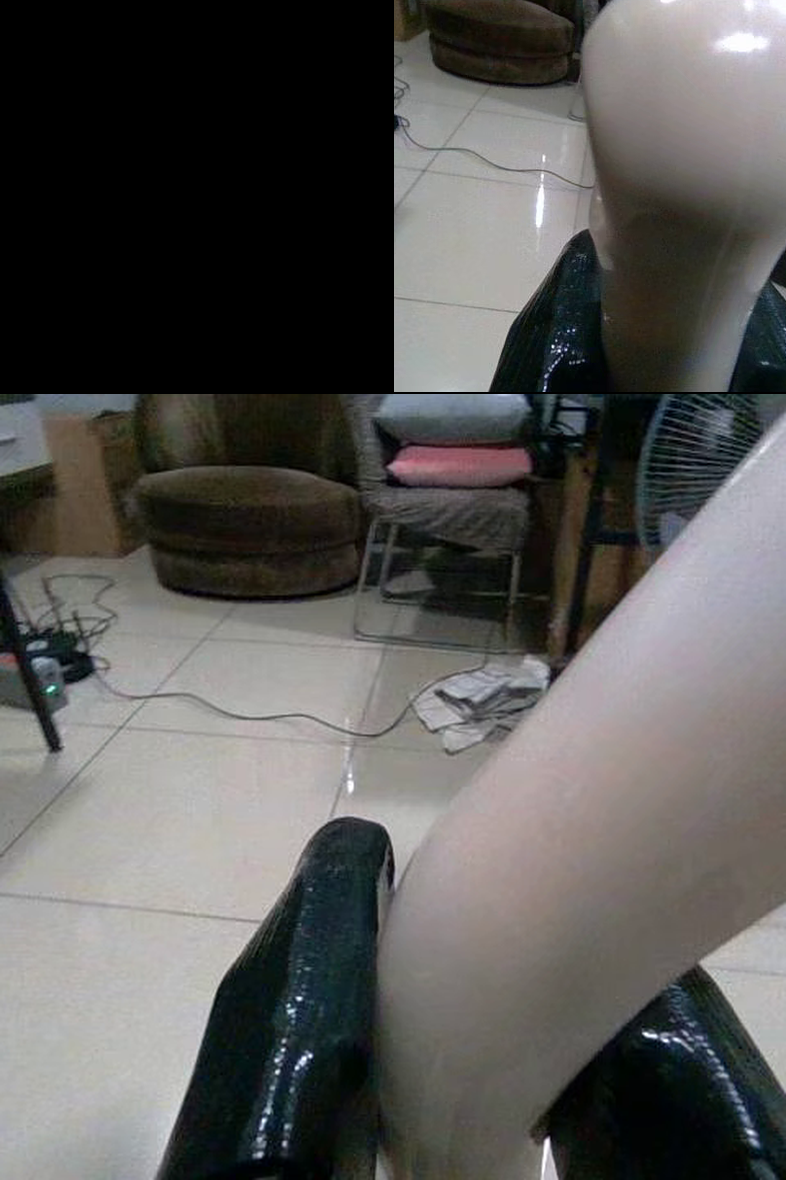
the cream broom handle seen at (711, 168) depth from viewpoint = 5.6 centimeters
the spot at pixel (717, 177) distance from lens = 5.6 centimeters
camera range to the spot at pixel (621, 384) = 6.0 centimeters
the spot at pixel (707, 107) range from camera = 5.6 centimeters
